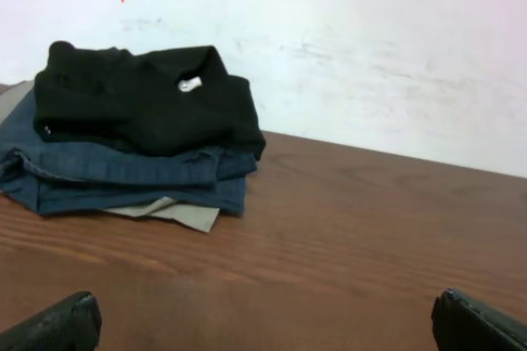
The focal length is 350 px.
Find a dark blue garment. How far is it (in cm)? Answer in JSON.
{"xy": [62, 177], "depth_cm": 30.8}
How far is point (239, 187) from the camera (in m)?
0.383
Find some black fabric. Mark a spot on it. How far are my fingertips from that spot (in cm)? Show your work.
Where the fingertips would meet: pixel (264, 309), depth ≈ 9.5 cm
Black fabric: pixel (112, 102), depth ≈ 35.0 cm
Forward = object depth − fingertip depth = 35.0 − 9.5 = 25.5 cm
Right of the fingertips ≈ -15.4 cm
Down from the fingertips ≈ -11.6 cm
Total distance = √(forward² + right² + down²) = √(25.5² + (-15.4)² + (-11.6)²) = 32.0 cm
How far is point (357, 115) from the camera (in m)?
0.597
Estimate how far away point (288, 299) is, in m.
0.312
